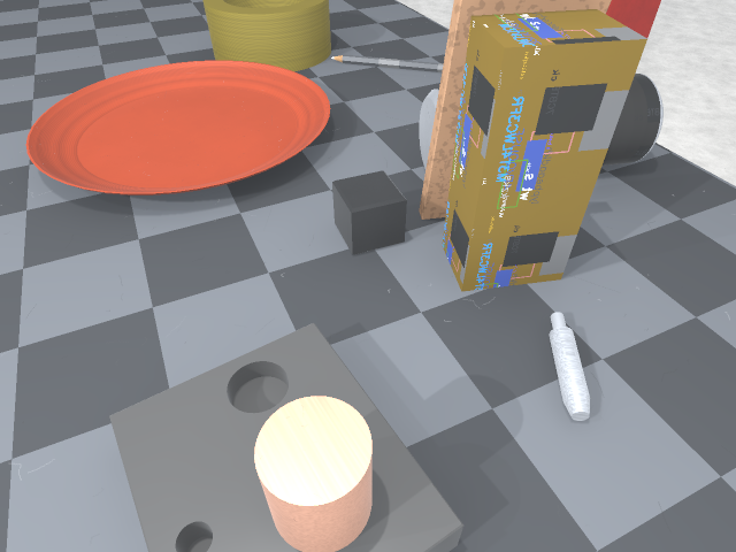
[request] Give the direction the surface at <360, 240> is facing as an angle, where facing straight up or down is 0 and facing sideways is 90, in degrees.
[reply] 90°
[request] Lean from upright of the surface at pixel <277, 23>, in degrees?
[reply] 0°
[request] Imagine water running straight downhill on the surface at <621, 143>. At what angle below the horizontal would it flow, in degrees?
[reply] 89°
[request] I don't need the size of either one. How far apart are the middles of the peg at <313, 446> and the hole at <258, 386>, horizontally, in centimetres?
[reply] 4.8 cm
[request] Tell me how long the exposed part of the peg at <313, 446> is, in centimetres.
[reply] 3.2 cm
